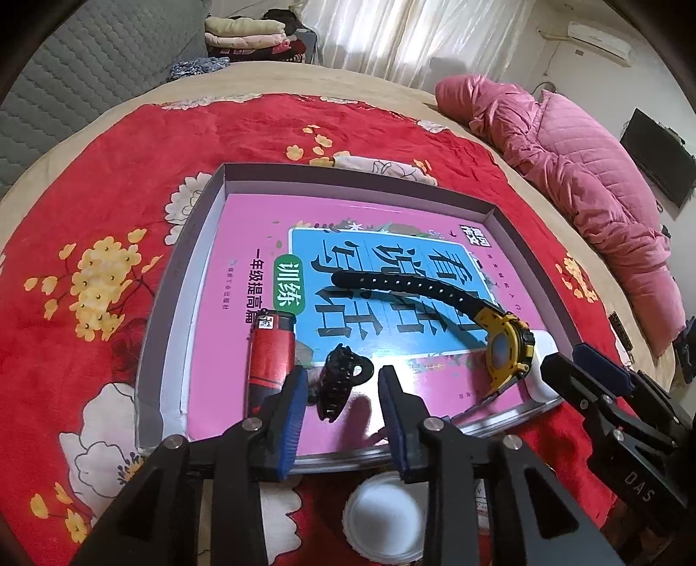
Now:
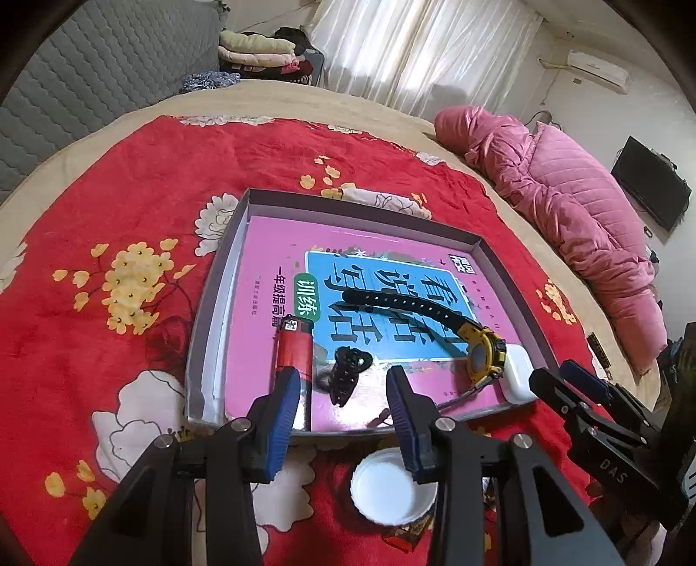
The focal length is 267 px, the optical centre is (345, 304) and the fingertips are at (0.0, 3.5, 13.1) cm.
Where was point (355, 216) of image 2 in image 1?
[349, 185]
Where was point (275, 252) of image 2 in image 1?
[253, 232]
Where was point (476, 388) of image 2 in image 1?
[500, 390]
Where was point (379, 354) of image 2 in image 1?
[379, 350]
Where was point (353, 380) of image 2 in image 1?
[347, 389]
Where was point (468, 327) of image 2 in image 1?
[488, 312]
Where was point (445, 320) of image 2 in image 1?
[459, 304]
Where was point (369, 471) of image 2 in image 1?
[367, 498]
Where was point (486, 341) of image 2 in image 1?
[511, 331]
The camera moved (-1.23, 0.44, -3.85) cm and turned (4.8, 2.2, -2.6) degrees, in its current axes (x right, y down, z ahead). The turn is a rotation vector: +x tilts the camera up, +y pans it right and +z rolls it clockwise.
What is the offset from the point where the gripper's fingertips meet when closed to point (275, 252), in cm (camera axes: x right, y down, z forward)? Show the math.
In image 1: (253, 232)
Lens distortion: too large to triangulate
Depth: about 22.9 cm
Right of the camera: about -6.2 cm
Down from the camera: about -4.6 cm
Offset = (right, down, depth) - fingertips = (-6.2, -4.6, 22.9) - (0.0, 3.5, 13.1) = (-6.2, -8.1, 9.8) cm
Is that point where the fingertips would close? no
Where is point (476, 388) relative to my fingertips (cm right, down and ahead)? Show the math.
In image 1: (500, 390)
Lens distortion: too large to triangulate
Depth: about 15.9 cm
Right of the camera: about 8.9 cm
Down from the camera: about 5.6 cm
Offset = (right, down, depth) - fingertips = (8.9, 5.6, 15.9) - (0.0, 3.5, 13.1) = (8.9, 2.1, 2.8) cm
Is that point where the fingertips would close? no
